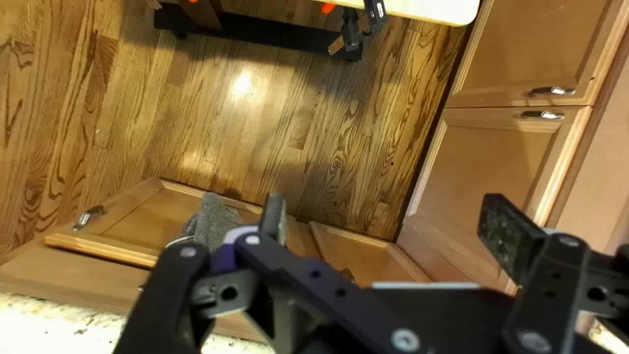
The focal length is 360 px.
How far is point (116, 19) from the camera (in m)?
1.230
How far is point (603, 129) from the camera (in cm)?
69.1
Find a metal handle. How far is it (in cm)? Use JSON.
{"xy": [551, 90], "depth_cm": 80.8}
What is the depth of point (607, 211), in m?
0.646
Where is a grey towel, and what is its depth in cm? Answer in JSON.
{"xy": [217, 218], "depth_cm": 76.7}
